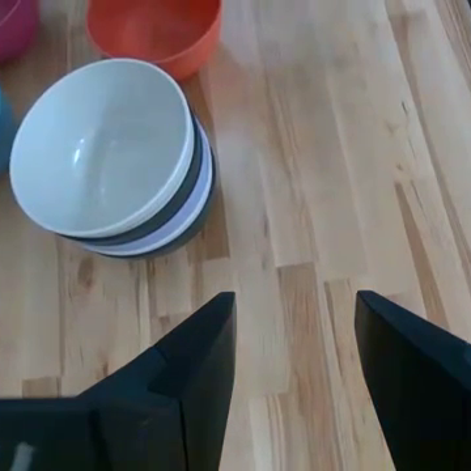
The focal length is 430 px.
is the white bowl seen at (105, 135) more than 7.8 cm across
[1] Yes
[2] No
1
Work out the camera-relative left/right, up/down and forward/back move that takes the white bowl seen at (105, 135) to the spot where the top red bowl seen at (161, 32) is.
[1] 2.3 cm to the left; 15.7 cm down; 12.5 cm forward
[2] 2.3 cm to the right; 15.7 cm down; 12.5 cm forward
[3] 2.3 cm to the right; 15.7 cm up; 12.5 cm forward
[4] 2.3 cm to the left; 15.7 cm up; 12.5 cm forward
3
